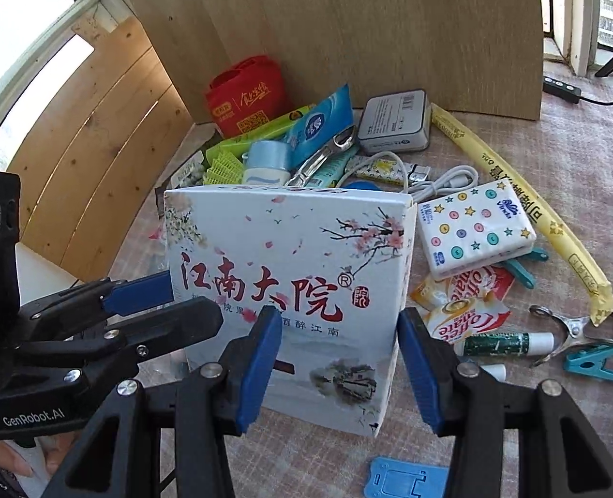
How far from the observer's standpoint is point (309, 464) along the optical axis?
0.18 meters

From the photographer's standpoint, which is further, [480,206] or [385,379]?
[480,206]

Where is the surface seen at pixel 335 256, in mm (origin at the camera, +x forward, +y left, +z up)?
(109, -11, -3)

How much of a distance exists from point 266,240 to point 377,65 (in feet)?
0.82

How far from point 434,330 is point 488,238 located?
0.07 metres

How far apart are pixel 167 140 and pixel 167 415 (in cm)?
53.1

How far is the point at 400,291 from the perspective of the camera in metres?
0.10

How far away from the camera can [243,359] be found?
8.5cm

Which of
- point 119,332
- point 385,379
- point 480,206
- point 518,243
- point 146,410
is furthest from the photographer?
point 480,206

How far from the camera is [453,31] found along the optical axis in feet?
0.62

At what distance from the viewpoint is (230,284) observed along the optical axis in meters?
0.13

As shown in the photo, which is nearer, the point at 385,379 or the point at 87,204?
the point at 385,379

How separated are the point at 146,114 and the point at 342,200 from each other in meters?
0.51

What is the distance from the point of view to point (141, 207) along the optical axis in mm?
468

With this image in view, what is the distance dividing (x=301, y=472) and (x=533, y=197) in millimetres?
271

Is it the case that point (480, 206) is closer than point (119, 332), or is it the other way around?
point (119, 332)

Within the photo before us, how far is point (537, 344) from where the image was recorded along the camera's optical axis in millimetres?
137

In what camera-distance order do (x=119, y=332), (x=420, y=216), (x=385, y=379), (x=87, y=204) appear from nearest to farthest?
(x=119, y=332)
(x=385, y=379)
(x=420, y=216)
(x=87, y=204)

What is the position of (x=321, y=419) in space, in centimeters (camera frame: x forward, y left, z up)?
(13.3, -0.6, -8.7)

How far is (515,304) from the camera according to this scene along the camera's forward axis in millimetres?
167

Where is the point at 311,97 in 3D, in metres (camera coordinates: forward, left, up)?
(0.335, -0.003, 0.187)

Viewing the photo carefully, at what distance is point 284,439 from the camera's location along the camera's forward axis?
0.657 feet

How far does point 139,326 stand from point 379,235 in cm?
10.0
